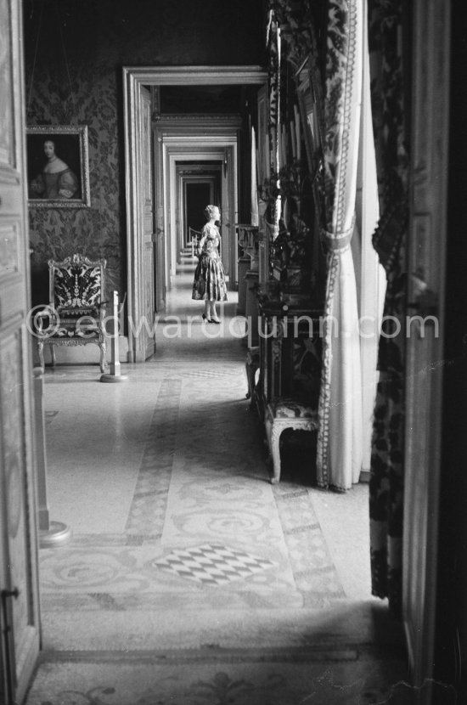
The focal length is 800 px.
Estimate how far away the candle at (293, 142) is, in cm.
534.8
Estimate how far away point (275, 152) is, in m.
6.115
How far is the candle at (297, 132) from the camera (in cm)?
516.0
